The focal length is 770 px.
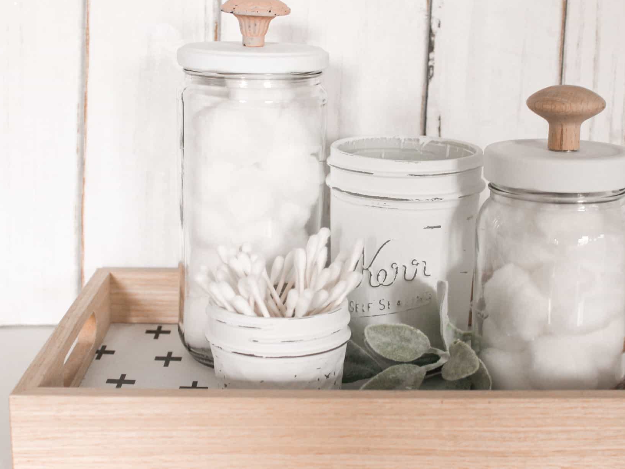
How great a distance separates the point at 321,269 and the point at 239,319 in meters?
0.07

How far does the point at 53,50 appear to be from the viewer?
0.72 metres

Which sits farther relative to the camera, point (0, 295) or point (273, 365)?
point (0, 295)

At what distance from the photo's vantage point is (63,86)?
721mm

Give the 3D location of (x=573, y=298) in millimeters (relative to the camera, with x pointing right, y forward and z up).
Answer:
(169, 496, -42)

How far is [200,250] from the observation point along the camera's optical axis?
62 cm

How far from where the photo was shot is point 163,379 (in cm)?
61

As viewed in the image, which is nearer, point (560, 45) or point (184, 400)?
point (184, 400)

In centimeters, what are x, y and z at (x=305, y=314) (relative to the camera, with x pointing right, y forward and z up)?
(0, 52, -5)

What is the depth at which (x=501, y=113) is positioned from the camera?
726 millimetres

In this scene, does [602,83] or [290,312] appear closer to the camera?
[290,312]

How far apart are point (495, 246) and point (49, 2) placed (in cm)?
46

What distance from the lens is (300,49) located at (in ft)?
1.91

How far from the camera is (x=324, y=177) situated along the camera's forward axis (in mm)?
639

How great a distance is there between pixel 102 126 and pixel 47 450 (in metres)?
0.35

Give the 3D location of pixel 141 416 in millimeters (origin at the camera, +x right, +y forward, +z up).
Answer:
(-100, 457, -106)

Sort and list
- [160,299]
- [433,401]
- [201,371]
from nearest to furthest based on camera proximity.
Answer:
[433,401], [201,371], [160,299]

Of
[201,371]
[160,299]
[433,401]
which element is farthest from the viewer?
[160,299]

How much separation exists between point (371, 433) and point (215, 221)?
223mm

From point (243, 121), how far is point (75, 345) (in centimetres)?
23

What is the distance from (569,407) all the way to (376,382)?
13 centimetres

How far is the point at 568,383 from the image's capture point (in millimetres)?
501

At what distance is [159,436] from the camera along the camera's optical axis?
0.46 meters
